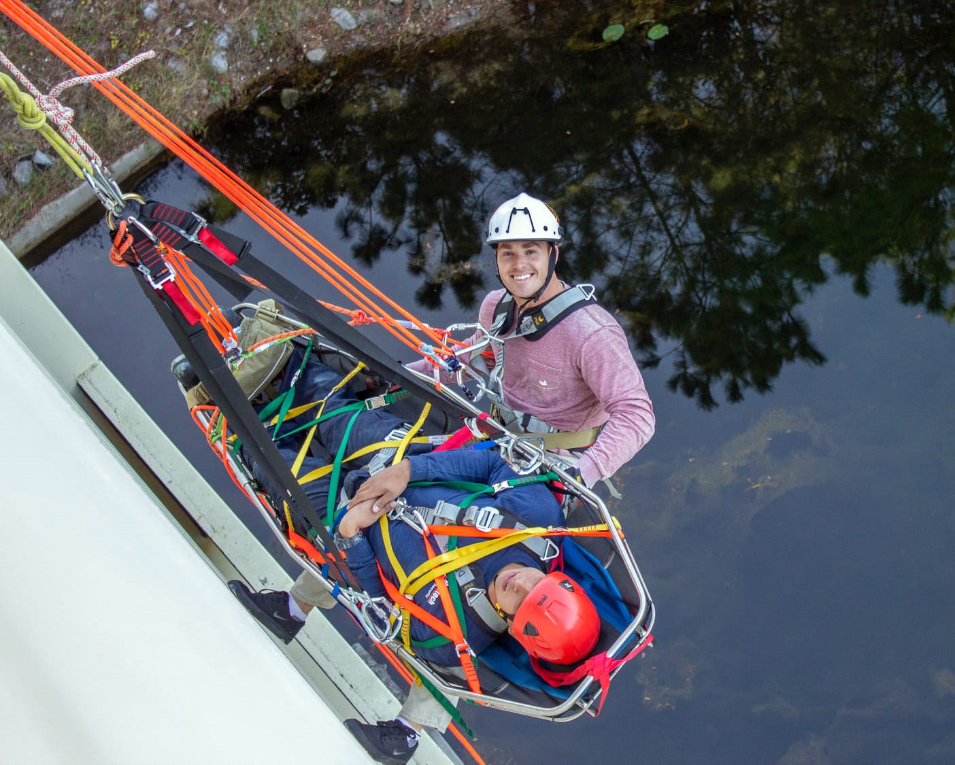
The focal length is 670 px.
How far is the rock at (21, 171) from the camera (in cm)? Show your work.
Edge pixels: (23, 157), (23, 186)
Actual span ≈ 18.1 cm
Span in pixels = 186 - 157 = 29 px
Depth = focal length * actual span / span in pixels = 670 * 18.1 / 29 = 418.2 cm
